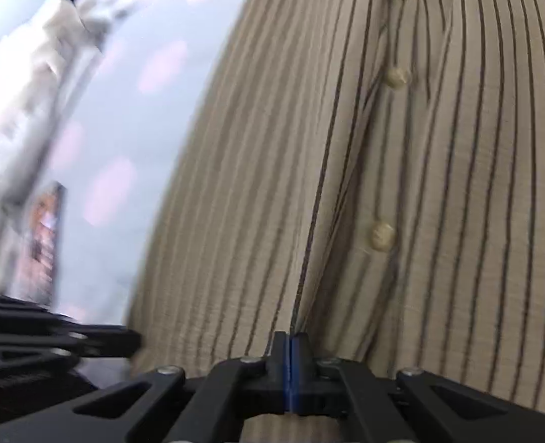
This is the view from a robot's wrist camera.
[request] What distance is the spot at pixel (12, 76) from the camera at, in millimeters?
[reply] 431mm
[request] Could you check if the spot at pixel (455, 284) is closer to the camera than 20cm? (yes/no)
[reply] yes
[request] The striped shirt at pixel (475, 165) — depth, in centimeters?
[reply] 13.9cm
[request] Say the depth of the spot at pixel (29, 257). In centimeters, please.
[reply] 40.7cm
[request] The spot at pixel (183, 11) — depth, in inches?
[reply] 16.9in
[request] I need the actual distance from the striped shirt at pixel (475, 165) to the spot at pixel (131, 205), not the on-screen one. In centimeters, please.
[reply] 26.5cm
